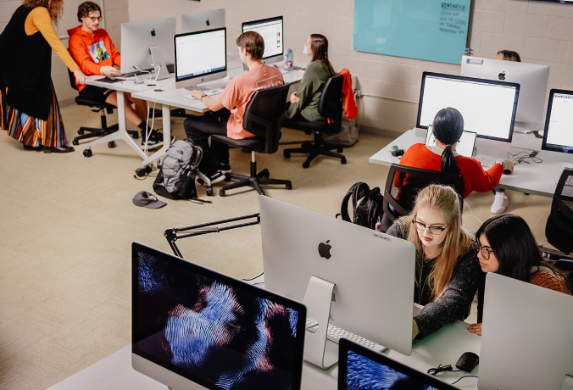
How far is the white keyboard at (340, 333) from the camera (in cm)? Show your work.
Endpoints: (306, 319), (382, 352)
Real size ~ 26.3 cm
Size in pixels = sqrt((382 - 306)**2 + (352 - 319)**2) = 83 px
Focal length ~ 580 px
Depth = focal length * real size / size in pixels = 580 * 26.3 / 83 = 183.8 cm
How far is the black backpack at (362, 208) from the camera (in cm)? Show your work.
Endpoints: (342, 199), (383, 213)
Real size ~ 24.9 cm
Size in pixels = sqrt((383 - 342)**2 + (213 - 199)**2) = 43 px
Depth = focal length * real size / size in pixels = 580 * 24.9 / 43 = 335.9 cm
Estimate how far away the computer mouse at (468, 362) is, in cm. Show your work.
Endpoints: (474, 353), (461, 370)
Real size ~ 6.5 cm
Size in pixels = sqrt((474 - 461)**2 + (370 - 353)**2) = 21 px
Depth = focal length * real size / size in pixels = 580 * 6.5 / 21 = 179.5 cm
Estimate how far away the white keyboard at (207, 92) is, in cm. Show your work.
Endpoints: (184, 96), (223, 91)
Real size ~ 31.3 cm
Size in pixels = sqrt((223 - 184)**2 + (96 - 91)**2) = 39 px
Depth = focal length * real size / size in pixels = 580 * 31.3 / 39 = 465.5 cm
